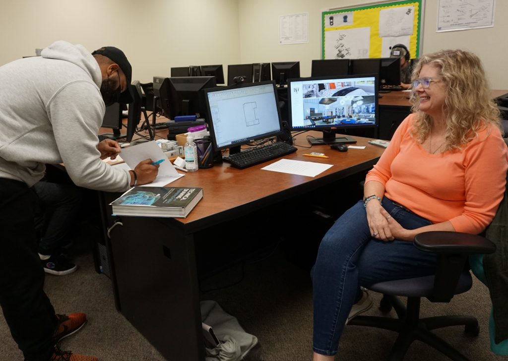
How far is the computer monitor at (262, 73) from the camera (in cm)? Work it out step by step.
Opposite edges: (262, 62), (262, 81)
Physical size ≈ 24.4 cm
Size in the image = 81 − 62 = 19 px
Focal length ≈ 380 px
Depth = focal length × physical size / size in the image = 380 × 24.4 / 19 = 488.0 cm
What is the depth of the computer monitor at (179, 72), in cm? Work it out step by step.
Opposite edges: (170, 72), (189, 71)
Physical size ≈ 27.9 cm
Size in the image = √((189 − 170)² + (72 − 71)²) = 19 px
Depth = focal length × physical size / size in the image = 380 × 27.9 / 19 = 558.0 cm
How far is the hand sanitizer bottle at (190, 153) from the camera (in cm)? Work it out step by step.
Opposite edges: (189, 135), (192, 171)
Physical size ≈ 17.7 cm
Size in the image = √((192 − 189)² + (171 − 135)²) = 36 px
Depth = focal length × physical size / size in the image = 380 × 17.7 / 36 = 186.8 cm
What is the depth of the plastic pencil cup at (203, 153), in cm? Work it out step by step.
Opposite edges: (202, 138), (207, 168)
Physical size ≈ 14.9 cm
Size in the image = √((207 − 202)² + (168 − 138)²) = 30 px
Depth = focal length × physical size / size in the image = 380 × 14.9 / 30 = 188.7 cm
